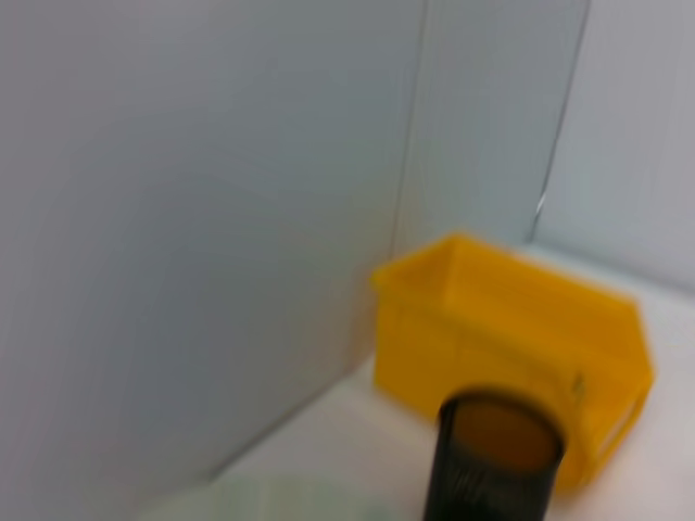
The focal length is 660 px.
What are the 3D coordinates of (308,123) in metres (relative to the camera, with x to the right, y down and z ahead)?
(-0.023, -0.102, 0.480)

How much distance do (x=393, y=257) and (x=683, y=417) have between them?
317mm

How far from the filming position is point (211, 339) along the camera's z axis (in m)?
0.471

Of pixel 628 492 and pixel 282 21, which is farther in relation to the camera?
pixel 628 492

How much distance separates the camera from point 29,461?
37.8cm

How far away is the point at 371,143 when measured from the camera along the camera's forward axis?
1.826 feet

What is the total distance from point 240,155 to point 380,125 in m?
0.166

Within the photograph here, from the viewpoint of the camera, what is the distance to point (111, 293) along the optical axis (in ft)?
1.266

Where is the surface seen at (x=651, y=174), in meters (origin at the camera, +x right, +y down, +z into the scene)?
(0.406, -0.116, 0.872)

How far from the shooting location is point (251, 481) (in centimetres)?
44.6

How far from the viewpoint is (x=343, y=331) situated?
24.52 inches

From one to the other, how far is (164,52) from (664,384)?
59.0 centimetres

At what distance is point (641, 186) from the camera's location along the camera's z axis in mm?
883

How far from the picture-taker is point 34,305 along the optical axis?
34.7 cm

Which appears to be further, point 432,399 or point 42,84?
point 432,399

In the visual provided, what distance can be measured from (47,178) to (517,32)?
54.8 centimetres

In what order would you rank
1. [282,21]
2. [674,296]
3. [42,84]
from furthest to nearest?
[674,296]
[282,21]
[42,84]

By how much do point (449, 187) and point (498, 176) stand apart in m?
0.130

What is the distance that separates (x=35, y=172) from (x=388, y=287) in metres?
0.320

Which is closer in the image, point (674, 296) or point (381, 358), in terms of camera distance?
point (381, 358)

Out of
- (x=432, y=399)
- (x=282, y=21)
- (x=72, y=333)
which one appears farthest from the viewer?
(x=432, y=399)

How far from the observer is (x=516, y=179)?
0.863m

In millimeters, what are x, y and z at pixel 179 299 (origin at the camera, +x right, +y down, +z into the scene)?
(-105, 23, 432)
